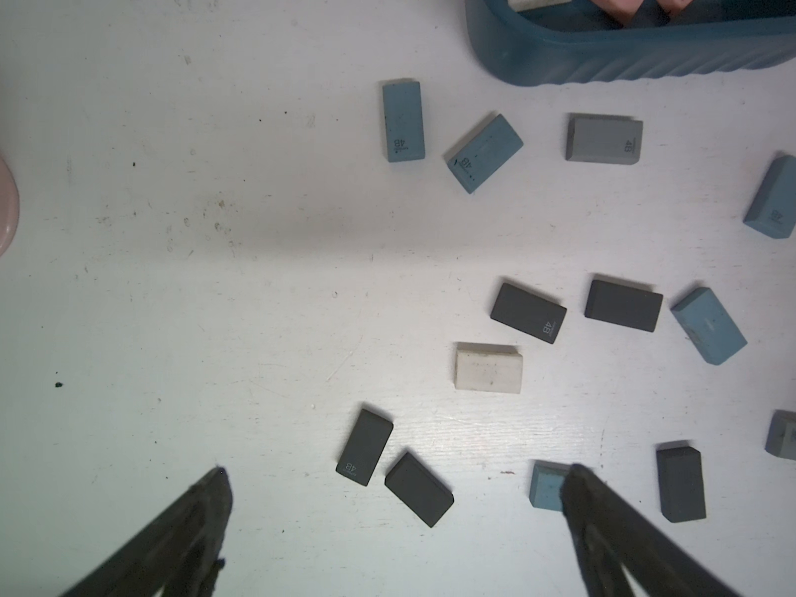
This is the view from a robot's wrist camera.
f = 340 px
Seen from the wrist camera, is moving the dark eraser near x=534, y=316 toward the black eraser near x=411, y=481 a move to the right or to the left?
Left.

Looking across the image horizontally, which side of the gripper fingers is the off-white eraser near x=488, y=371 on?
Right.

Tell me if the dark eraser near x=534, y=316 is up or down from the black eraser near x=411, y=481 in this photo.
Up.

